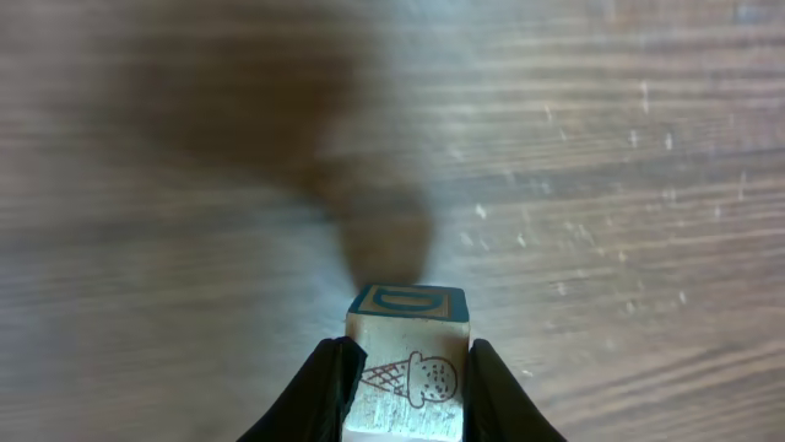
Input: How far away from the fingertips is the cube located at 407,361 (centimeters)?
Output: Around 0.5 cm, I'd say.
